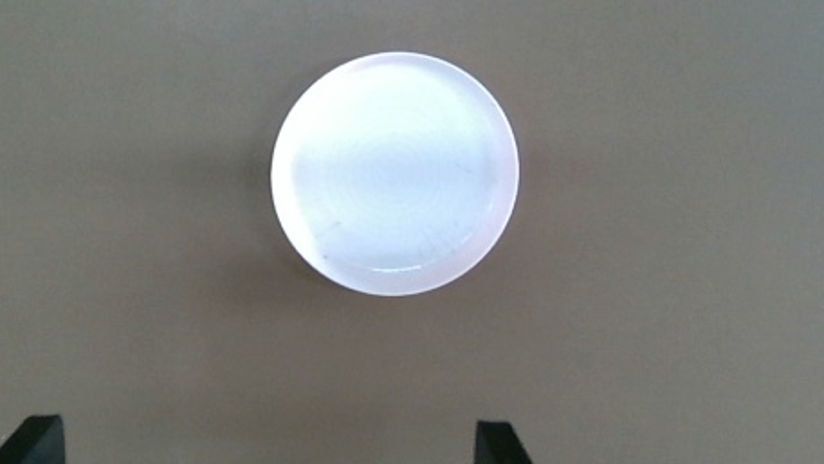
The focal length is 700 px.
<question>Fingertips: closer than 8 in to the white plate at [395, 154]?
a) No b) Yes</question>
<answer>a)</answer>
